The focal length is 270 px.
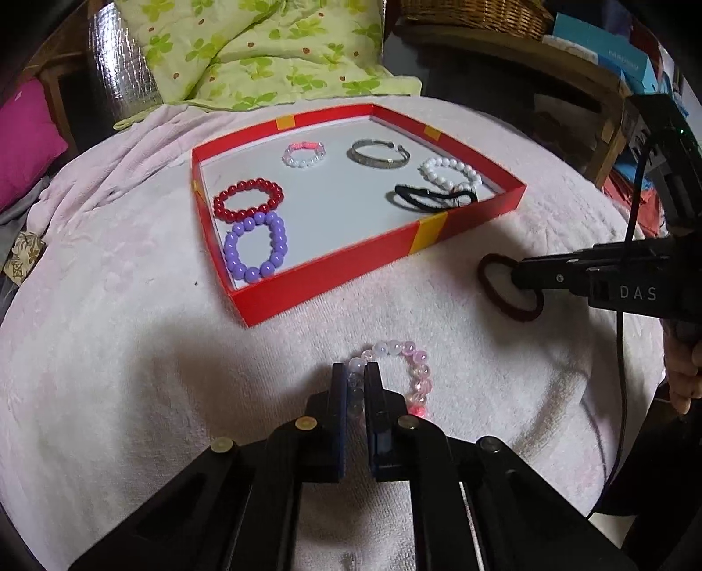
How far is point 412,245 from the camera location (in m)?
0.17

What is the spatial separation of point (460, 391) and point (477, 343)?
31mm

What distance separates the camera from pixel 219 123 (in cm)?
39.6

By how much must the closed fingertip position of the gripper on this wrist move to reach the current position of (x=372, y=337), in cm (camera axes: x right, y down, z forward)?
(1.2, -1.5, 1.4)

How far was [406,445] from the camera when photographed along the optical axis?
0.07m

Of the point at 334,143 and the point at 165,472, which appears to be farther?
the point at 334,143

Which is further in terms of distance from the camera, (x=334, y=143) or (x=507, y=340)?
(x=334, y=143)

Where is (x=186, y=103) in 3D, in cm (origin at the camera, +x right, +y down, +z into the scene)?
(-37.2, -44.9, 39.9)

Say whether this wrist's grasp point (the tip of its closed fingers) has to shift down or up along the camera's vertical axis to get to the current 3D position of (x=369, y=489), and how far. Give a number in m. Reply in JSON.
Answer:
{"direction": "down", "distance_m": 0.050}

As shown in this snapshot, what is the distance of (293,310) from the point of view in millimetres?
153

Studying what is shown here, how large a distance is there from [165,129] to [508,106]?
997 millimetres

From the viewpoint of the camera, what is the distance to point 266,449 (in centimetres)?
6.2

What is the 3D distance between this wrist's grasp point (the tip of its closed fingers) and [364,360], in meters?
0.01

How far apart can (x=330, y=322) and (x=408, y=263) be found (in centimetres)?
6.6

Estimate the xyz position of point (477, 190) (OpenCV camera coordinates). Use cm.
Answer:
(12.6, -11.1, 23.1)

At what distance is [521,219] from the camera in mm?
211

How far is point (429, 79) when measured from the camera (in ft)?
2.62

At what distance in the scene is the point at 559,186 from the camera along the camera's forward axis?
285mm

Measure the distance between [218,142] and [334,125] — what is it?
159mm

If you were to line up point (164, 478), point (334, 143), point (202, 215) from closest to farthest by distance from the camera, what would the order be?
point (164, 478)
point (202, 215)
point (334, 143)

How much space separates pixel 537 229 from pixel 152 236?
1.205 feet

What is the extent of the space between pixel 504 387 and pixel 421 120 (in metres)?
0.45

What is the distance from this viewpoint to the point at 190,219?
0.21 metres

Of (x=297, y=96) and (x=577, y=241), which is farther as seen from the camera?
(x=297, y=96)

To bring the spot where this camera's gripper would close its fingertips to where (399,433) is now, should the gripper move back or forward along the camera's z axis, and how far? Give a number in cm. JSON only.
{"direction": "back", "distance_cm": 5.9}

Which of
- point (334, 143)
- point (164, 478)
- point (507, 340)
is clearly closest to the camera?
point (164, 478)

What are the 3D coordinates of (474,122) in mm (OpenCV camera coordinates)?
(255, -367, 420)
